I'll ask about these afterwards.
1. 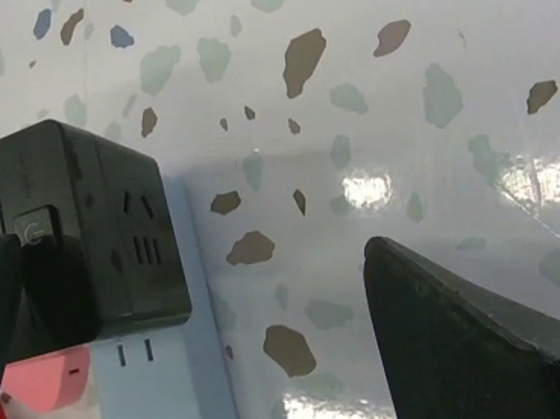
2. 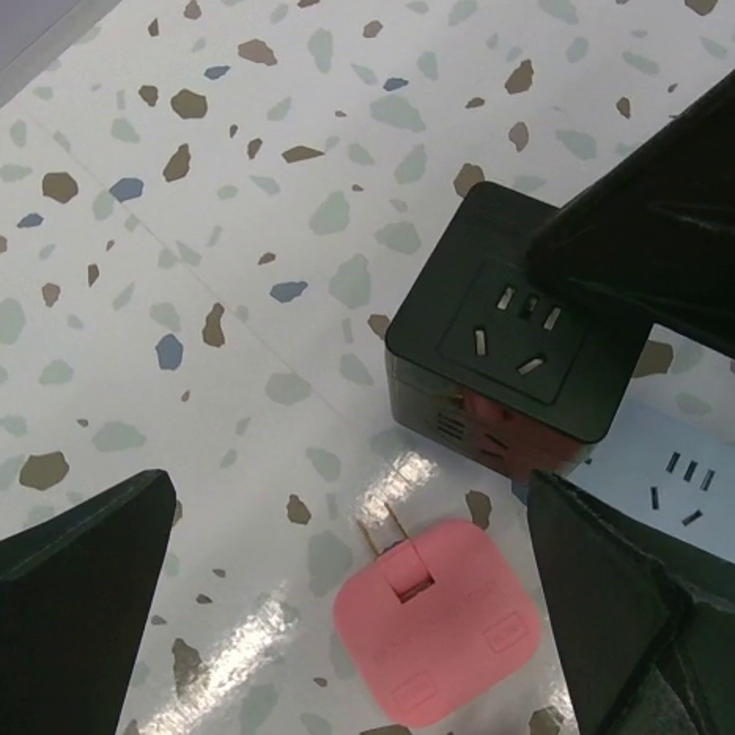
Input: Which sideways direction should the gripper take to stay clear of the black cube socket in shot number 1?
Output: right
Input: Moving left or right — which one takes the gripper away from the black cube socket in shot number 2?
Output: left
